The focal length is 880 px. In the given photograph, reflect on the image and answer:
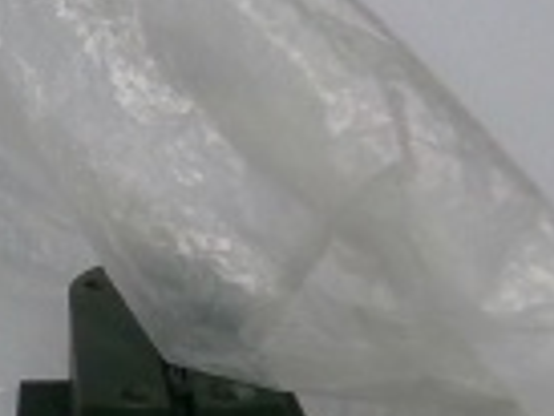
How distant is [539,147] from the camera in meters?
0.157

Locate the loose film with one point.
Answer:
[289, 232]

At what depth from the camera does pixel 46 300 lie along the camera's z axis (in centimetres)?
12.5

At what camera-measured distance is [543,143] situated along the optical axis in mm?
157

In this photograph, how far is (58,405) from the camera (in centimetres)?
8.5

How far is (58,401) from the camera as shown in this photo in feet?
0.280

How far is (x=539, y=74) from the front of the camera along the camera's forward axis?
0.167 m

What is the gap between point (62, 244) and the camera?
13.3 centimetres

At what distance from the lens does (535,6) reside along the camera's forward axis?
0.579 feet
